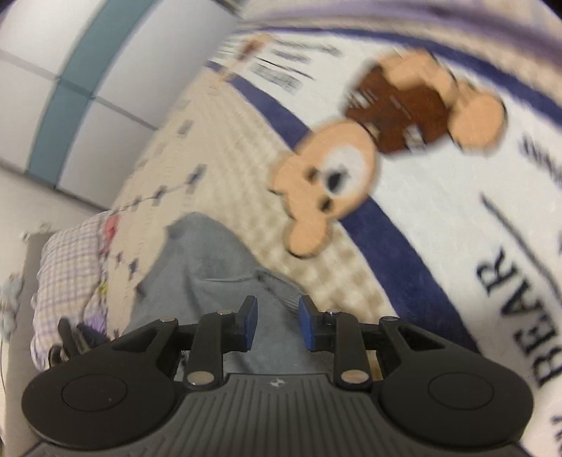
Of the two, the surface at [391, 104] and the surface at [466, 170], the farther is the surface at [391, 104].
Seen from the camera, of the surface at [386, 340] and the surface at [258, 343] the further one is the surface at [258, 343].
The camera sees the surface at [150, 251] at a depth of fifty-three centimetres.
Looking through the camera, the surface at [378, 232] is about eighteen centimetres away.
